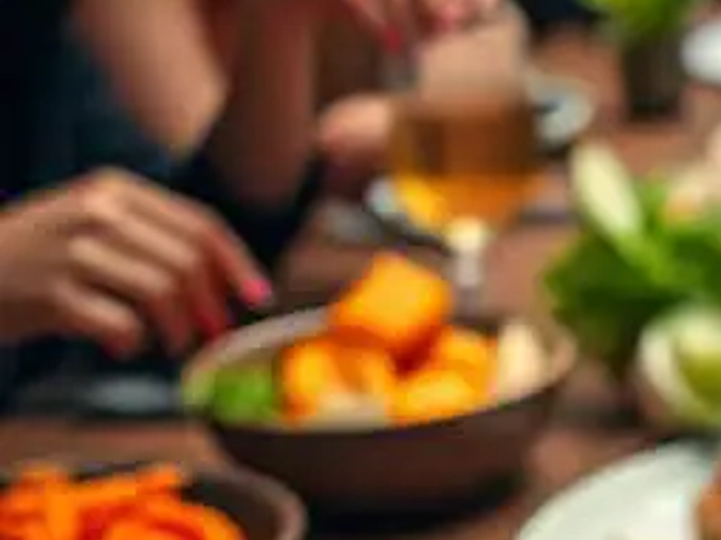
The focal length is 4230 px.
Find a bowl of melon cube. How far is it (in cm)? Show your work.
Position in the image: (383, 394)
Edge pixels: (188, 402), (561, 383)
Size in the image = √((561 − 188)² + (402 − 383)²) = 373 px
Physical size ≈ 13.5 cm
Distance from the camera = focal length × physical size / size in the image = 4230 × 13.5 / 373 = 153.1 cm
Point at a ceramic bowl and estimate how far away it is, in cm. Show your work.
Position in the image: (383, 448)
Edge pixels: (202, 417), (530, 448)
Size in the image = √((530 − 202)² + (448 − 417)²) = 329 px
Physical size ≈ 11.6 cm
Distance from the camera = focal length × physical size / size in the image = 4230 × 11.6 / 329 = 149.1 cm
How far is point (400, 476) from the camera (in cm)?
148.9
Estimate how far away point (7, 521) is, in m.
1.370
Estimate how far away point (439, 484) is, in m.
1.498
